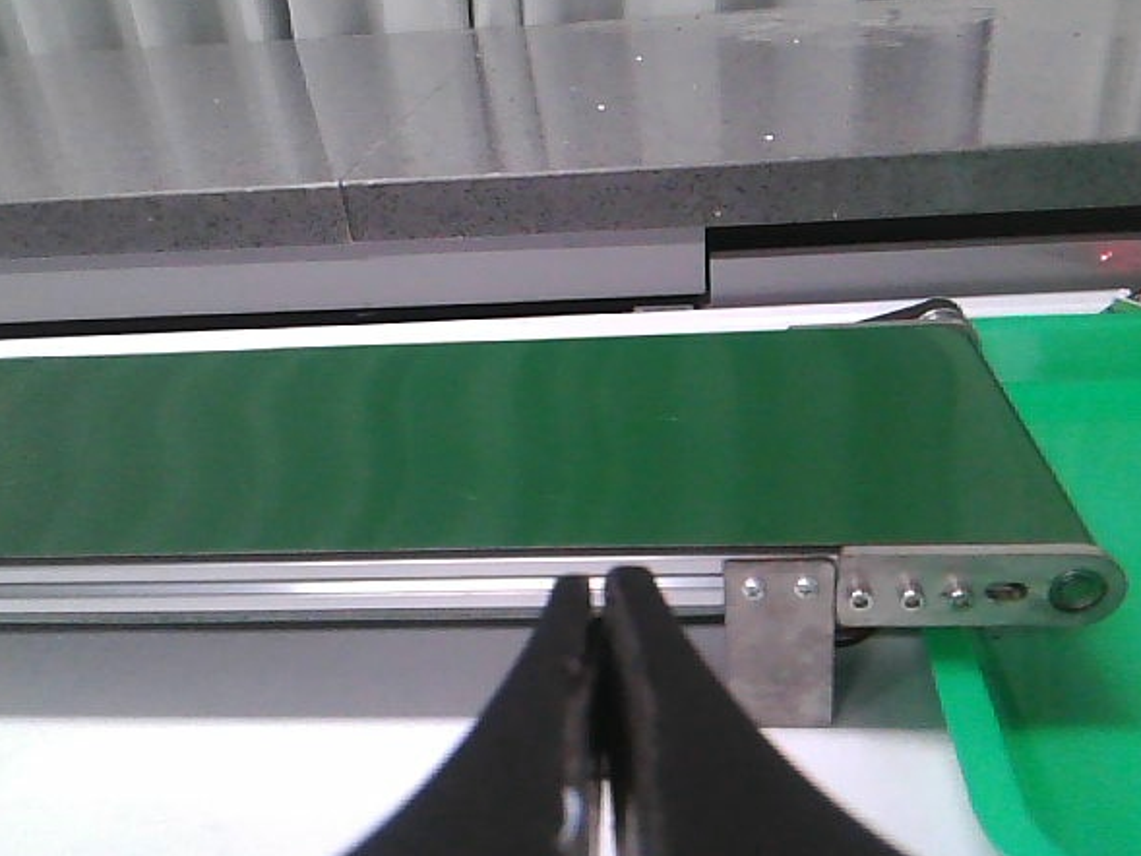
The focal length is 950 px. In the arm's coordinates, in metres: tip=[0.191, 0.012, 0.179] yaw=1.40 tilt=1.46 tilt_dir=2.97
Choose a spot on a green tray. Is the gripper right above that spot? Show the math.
Green tray: pixel (1085, 731)
Spot straight below the gripper: below the image
Error right in the image ~ 0.141 m
Error up in the image ~ 0.132 m
Image right, in the arm's axes = (cos(yaw), sin(yaw)) = (cos(1.40), sin(1.40)) = (0.170, 0.985)
Image up, in the arm's axes = (-sin(yaw), cos(yaw)) = (-0.985, 0.170)
Move = error right * image right + error up * image up = 0.141 * (0.170, 0.985) + 0.132 * (-0.985, 0.170) = (-0.106, 0.161) m
Target = tip + move = (0.191, 0.012) + (-0.106, 0.161) = (0.085, 0.173) m
Distance to move = sqrt((-0.106)**2 + 0.161**2) = 0.193 m
Lined up (within 0.02 m)? 0.193 >= 0.02, so no
